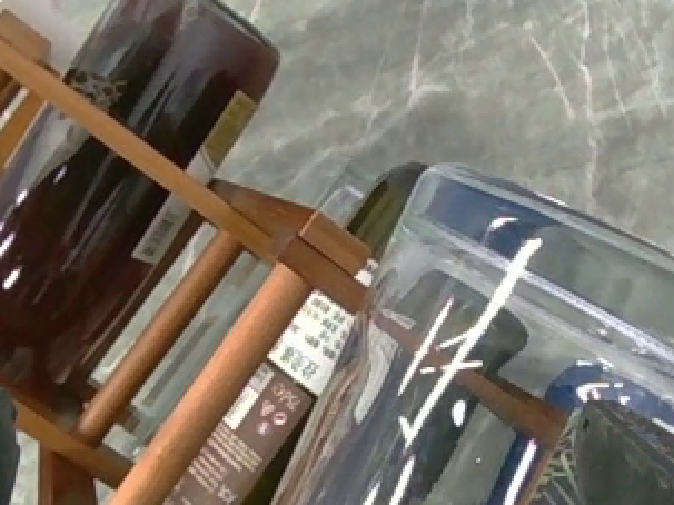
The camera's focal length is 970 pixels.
Looking through the camera, point column 377, row 85 is about 22.0in away.
Relative to the camera, point column 477, row 417 sits at a depth of 7.5in.
Point column 463, row 470 sits 7.4in from the camera.
From where the picture was taken, point column 632, row 139 is about 19.3in away.
Point column 212, row 472 has a depth from the camera of 12.0in.
The depth of point column 606, row 261 is 7.4in.
Measured point to point, point column 477, row 417 and point column 606, row 261 are 1.5in apart.
